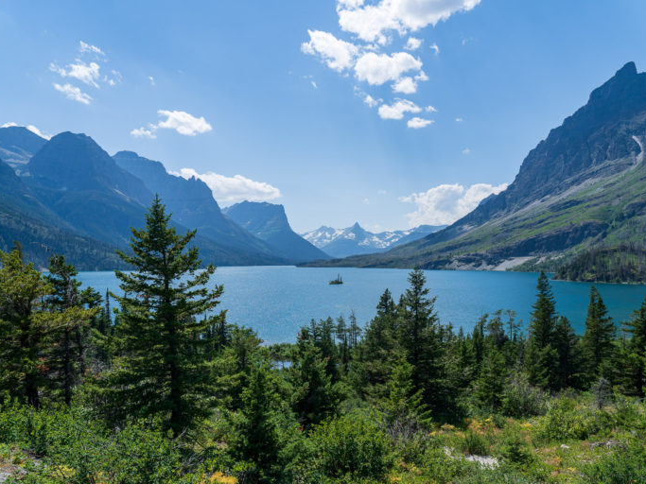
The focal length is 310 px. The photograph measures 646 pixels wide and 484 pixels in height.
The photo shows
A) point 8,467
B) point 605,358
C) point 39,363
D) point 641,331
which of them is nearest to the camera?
point 8,467

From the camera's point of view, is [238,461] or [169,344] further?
[169,344]

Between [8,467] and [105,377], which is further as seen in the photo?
[105,377]

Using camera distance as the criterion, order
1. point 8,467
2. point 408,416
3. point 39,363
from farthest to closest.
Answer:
1. point 39,363
2. point 408,416
3. point 8,467

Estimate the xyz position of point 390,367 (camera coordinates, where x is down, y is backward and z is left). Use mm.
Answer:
(9664, -23429, -5231)

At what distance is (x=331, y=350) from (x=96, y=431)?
47.6m

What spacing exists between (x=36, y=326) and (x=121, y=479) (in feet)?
55.1

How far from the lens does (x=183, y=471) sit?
11.6m

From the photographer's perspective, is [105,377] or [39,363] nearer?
[105,377]

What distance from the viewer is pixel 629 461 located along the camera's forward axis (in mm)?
9664

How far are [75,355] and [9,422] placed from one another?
41.2ft

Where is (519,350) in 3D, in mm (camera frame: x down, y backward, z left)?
(21533, -58977, -39020)

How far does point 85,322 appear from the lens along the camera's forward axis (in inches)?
870

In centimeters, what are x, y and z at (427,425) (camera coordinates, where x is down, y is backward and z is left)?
(1056, -1734, -600)

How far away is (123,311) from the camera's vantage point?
55.0ft

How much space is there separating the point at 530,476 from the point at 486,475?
5.84 feet

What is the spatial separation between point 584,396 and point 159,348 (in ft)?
139

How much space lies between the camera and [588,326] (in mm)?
47338

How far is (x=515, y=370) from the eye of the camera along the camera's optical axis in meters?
42.0

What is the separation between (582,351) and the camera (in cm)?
4458

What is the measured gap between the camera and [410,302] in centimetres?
2485

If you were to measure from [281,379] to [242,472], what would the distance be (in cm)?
886

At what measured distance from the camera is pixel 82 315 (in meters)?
20.6
